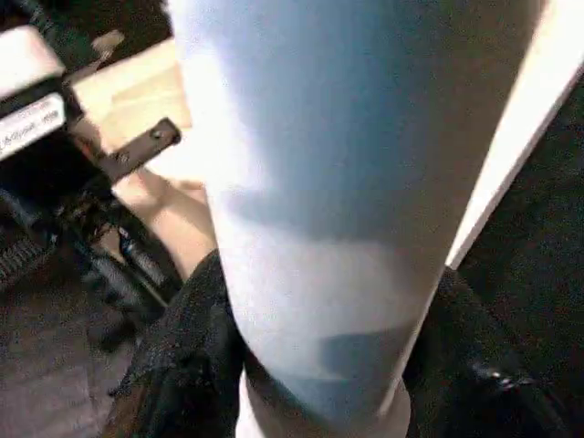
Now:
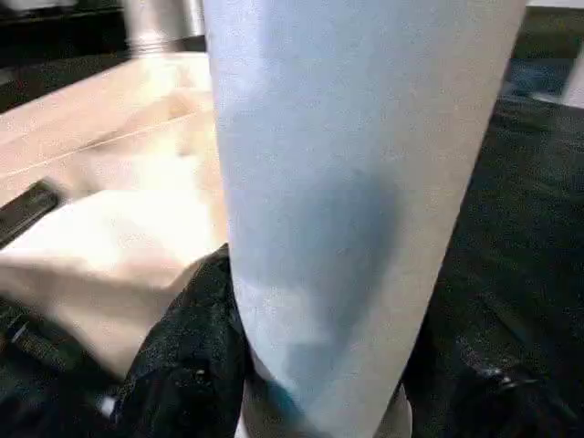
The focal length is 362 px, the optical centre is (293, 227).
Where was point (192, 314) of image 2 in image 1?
on the gripper
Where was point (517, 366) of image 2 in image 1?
on the gripper
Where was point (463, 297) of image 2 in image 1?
on the gripper
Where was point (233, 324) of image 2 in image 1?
on the gripper
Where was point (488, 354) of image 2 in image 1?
on the gripper
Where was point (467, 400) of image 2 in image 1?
on the gripper
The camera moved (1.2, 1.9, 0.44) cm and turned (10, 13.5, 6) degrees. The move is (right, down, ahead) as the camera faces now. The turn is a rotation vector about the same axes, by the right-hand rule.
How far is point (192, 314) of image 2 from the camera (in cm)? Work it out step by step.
Match in image 1: it moves with the camera, so can't triangulate
Depth by eye ~ 7.2 cm
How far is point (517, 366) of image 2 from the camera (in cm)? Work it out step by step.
Match in image 1: it moves with the camera, so can't triangulate
Depth by eye ~ 6.1 cm
